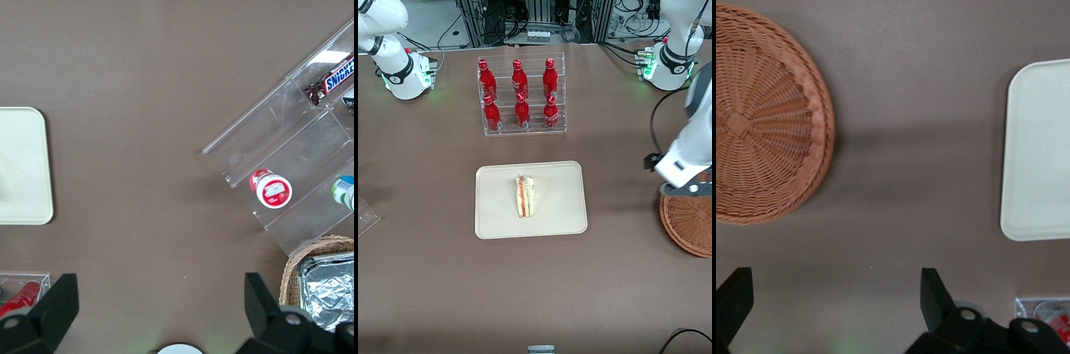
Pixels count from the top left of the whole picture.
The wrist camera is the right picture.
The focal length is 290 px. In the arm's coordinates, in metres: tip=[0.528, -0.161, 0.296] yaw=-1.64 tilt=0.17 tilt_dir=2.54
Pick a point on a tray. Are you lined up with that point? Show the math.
Tray: at (1050, 147)
Spot straight below the gripper: (867, 156)
Error right in the image ≈ 0.266 m
Error up in the image ≈ 0.016 m
Image right, in the arm's axes = (cos(yaw), sin(yaw)) = (cos(-1.64), sin(-1.64)) = (-0.069, -0.998)
Image up, in the arm's axes = (-sin(yaw), cos(yaw)) = (0.998, -0.069)
Move = error right * image right + error up * image up = 0.266 * (-0.069, -0.998) + 0.016 * (0.998, -0.069) = (-0.002, -0.267) m
New position = tip + move = (0.528, -0.161) + (-0.002, -0.267) = (0.526, -0.428) m
Length of the move = sqrt((-0.002)^2 + (-0.267)^2) = 0.267 m
Lined up (within 0.02 m)? 0.267 >= 0.02, so no
